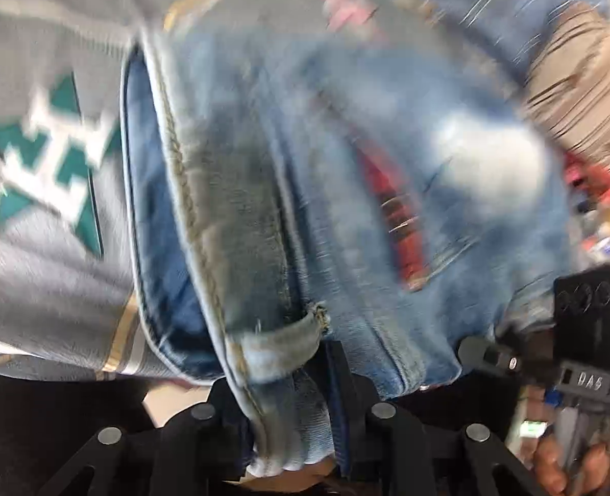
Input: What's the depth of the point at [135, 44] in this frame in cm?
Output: 15cm, roughly.
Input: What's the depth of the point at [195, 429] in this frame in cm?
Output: 7cm, roughly.
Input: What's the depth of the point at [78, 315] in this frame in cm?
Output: 13cm, roughly.
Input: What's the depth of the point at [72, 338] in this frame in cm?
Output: 12cm, roughly.
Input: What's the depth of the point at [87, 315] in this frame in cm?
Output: 13cm, roughly.
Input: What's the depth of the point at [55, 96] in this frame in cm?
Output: 13cm, roughly.
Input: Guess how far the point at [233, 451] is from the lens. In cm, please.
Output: That's 7cm.
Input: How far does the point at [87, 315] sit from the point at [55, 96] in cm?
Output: Just about 14cm.
